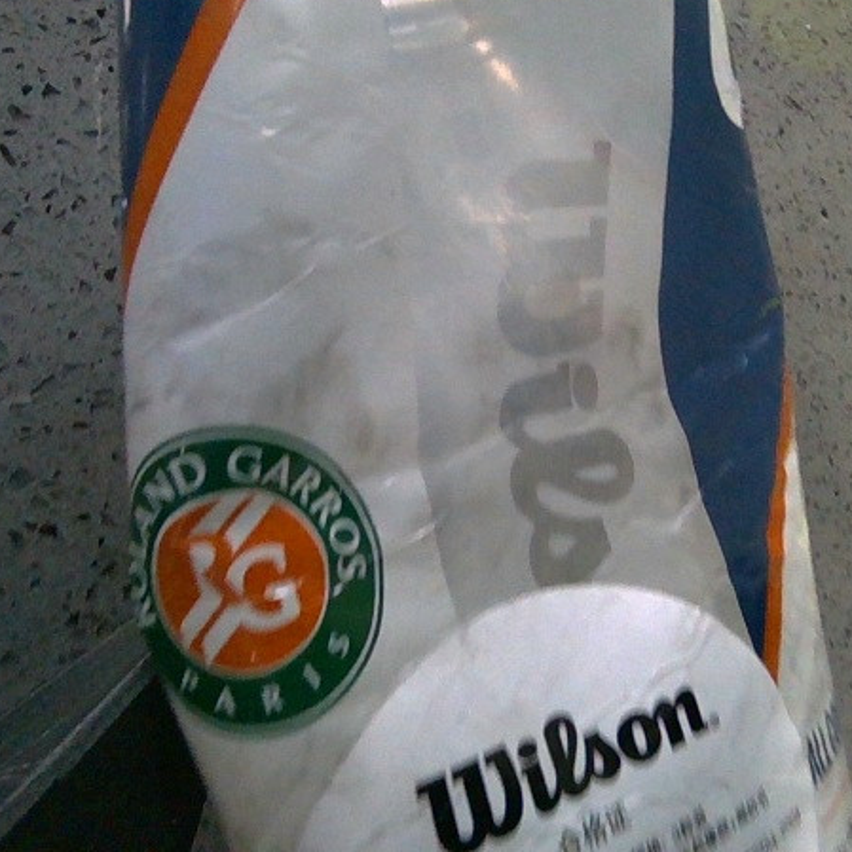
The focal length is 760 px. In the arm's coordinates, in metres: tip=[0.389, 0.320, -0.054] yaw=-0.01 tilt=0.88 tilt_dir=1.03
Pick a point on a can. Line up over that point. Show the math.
Can: pixel (458, 378)
Going straight down, the gripper lands at: (554, 575)
Offset right in the image ≈ -0.027 m
Offset up in the image ≈ 0.019 m
Image right, in the arm's axes = (cos(yaw), sin(yaw)) = (cos(-0.01), sin(-0.01)) = (1.000, -0.010)
Image up, in the arm's axes = (-sin(yaw), cos(yaw)) = (0.010, 1.000)
Move = offset right × image right + offset up × image up = -0.027 × (1.000, -0.010) + 0.019 × (0.010, 1.000) = (-0.027, 0.019) m
Goal = tip + move = (0.389, 0.320) + (-0.027, 0.019) = (0.362, 0.339) m
Length of the move = √((-0.027)² + 0.019²) = 0.033 m
Lined up before moving (within 0.02 m)? 0.033 ≥ 0.02, so no
